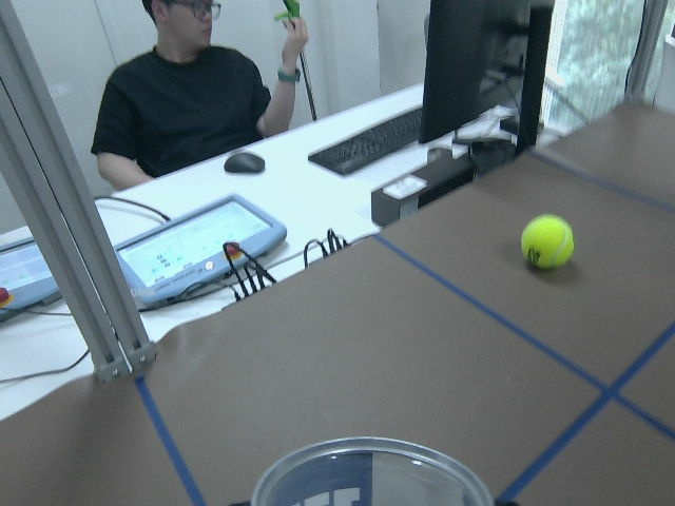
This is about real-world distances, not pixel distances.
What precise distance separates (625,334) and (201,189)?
36.07 inches

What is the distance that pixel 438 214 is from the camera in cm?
79.6

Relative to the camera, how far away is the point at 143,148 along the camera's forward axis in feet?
4.789

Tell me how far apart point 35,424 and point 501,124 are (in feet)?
3.585

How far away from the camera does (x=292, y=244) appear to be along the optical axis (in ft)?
3.099

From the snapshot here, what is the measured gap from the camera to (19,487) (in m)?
0.473

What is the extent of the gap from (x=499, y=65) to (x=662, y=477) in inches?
33.41

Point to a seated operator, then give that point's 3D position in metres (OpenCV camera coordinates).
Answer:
(179,104), at (-0.462, -0.440, 1.433)

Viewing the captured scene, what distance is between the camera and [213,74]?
147.8cm

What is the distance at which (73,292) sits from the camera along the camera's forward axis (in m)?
0.509

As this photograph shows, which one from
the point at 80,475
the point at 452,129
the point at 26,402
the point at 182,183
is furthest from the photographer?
the point at 182,183

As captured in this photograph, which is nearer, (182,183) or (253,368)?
(253,368)

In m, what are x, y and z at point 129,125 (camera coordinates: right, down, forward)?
(-0.608, -0.377, 1.427)

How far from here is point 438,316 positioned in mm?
613

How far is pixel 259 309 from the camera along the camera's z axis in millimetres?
650

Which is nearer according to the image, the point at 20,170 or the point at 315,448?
the point at 315,448

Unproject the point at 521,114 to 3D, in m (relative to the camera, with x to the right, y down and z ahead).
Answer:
(0.389, -0.298, 1.035)

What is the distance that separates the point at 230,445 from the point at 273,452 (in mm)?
46
